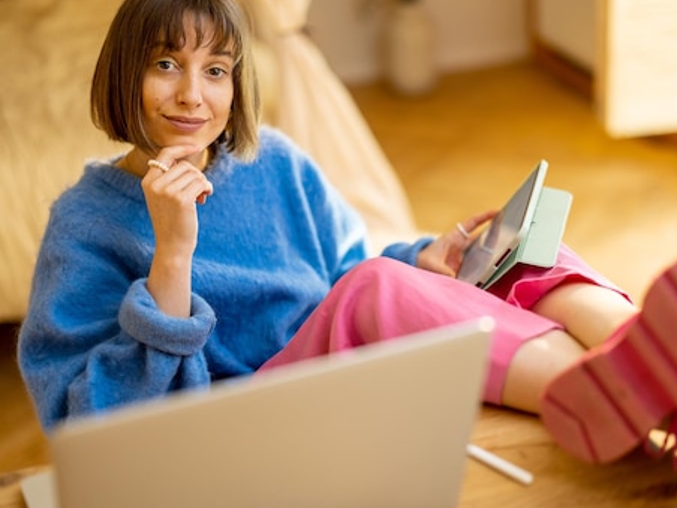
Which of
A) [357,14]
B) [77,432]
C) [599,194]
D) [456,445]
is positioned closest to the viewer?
[77,432]

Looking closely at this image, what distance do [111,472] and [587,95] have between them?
9.65 feet

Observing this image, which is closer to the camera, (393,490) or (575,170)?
(393,490)

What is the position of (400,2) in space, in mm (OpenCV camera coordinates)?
(208, -840, 3673)

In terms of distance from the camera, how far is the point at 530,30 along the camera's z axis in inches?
154

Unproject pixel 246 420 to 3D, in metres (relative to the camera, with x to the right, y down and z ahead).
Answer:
(-0.07, 0.12, 0.82)

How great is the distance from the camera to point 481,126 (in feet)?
11.0

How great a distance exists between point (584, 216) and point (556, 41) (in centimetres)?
117

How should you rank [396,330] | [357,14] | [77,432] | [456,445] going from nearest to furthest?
[77,432]
[456,445]
[396,330]
[357,14]

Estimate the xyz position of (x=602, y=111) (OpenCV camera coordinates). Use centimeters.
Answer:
(67, -36, 278)

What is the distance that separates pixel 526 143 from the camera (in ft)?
10.4

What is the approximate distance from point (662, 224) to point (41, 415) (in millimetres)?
1789

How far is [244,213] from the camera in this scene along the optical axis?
1.45 metres

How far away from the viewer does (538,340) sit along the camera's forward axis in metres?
1.15

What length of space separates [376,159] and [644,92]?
0.72m

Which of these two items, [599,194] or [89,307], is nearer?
[89,307]

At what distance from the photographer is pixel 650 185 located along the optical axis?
9.33 ft

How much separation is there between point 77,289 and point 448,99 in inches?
97.9

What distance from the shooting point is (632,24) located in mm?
2692

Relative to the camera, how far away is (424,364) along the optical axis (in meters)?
0.84

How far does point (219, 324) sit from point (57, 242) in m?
0.24

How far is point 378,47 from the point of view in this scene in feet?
12.7

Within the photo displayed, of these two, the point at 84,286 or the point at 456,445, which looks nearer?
the point at 456,445
